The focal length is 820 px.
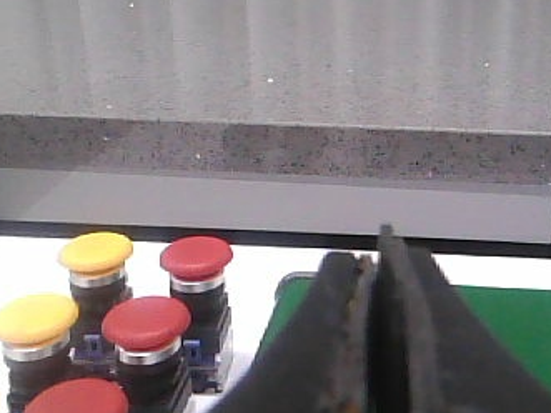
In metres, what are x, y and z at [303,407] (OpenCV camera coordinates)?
(0.003, 0.018, 0.075)

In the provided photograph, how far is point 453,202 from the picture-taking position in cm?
58.4

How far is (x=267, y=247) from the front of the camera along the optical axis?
618 millimetres

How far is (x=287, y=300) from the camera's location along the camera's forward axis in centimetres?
41.2

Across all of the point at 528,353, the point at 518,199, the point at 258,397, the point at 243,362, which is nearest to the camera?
the point at 258,397

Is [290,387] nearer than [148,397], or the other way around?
[290,387]

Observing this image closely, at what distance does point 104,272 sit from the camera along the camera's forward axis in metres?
0.450

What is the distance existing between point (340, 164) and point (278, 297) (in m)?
0.185

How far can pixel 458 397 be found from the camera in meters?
0.075

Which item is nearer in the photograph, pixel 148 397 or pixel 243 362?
pixel 148 397

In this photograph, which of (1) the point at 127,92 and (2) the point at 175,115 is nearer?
(2) the point at 175,115

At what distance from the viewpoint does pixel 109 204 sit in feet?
2.096

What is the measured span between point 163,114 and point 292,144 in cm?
9.9

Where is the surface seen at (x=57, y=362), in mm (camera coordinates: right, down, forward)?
(-99, 70, 406)

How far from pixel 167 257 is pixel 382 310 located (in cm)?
34.9

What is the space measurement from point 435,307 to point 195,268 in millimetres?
348

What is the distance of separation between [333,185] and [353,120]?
0.164 ft

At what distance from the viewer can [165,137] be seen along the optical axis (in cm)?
60.1

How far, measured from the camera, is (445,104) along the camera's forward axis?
2.004 feet

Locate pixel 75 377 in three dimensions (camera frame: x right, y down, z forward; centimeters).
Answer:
(-9.4, 8.0, 42.0)

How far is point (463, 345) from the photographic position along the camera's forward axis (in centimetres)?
8.5

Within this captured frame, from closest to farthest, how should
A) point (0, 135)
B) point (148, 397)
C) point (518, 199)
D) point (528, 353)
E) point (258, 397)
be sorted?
1. point (258, 397)
2. point (528, 353)
3. point (148, 397)
4. point (518, 199)
5. point (0, 135)

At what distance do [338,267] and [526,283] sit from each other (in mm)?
479
